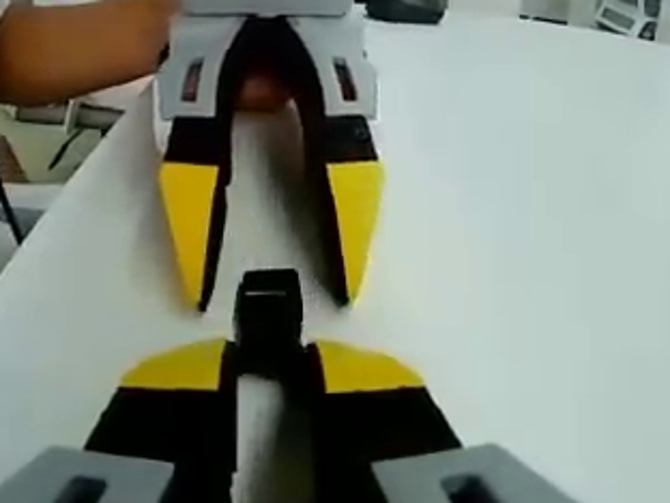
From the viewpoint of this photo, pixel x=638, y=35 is 2252mm away.
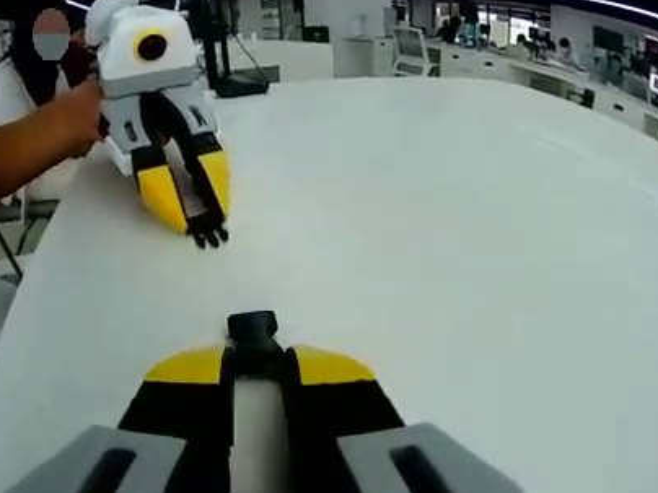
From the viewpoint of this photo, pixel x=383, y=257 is 197mm away.
